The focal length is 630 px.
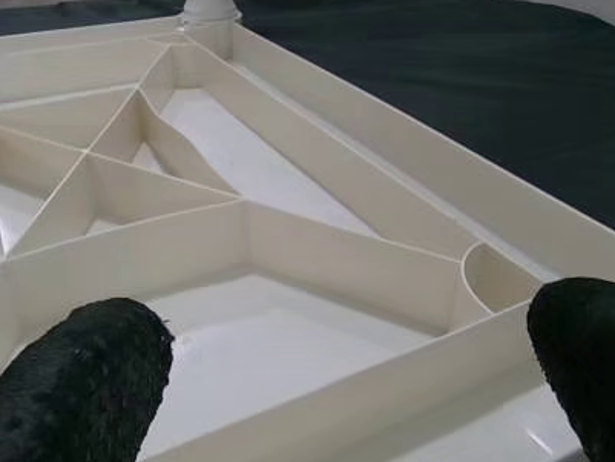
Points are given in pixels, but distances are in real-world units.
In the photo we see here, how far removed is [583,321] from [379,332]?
0.467ft

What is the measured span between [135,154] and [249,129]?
0.259 feet

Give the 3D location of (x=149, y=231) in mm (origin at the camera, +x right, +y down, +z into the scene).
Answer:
(-62, 0, 245)

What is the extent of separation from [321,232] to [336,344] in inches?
1.95

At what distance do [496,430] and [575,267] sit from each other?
9.3 centimetres

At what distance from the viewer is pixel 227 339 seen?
223mm

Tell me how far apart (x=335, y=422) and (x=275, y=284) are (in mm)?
85

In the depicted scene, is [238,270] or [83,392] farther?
[238,270]

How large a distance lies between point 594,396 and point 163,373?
0.064 m

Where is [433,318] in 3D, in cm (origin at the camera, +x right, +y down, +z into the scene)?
(4.7, 3.3, 23.1)

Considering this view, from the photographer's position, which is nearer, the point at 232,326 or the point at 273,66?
the point at 232,326

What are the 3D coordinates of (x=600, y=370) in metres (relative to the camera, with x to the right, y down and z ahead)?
(0.039, 0.019, 0.082)

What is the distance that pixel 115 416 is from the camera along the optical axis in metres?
0.077

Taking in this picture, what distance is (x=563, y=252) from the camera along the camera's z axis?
252 millimetres

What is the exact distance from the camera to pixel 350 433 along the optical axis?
179 millimetres

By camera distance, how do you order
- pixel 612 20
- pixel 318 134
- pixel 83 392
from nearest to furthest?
1. pixel 83 392
2. pixel 318 134
3. pixel 612 20

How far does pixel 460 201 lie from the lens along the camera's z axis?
0.987ft

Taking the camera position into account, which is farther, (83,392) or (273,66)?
(273,66)

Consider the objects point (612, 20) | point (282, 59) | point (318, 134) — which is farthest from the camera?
point (612, 20)

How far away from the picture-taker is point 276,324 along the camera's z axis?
0.230 metres

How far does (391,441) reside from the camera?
18.1cm

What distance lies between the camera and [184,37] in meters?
0.494

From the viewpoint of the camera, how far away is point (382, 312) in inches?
9.36
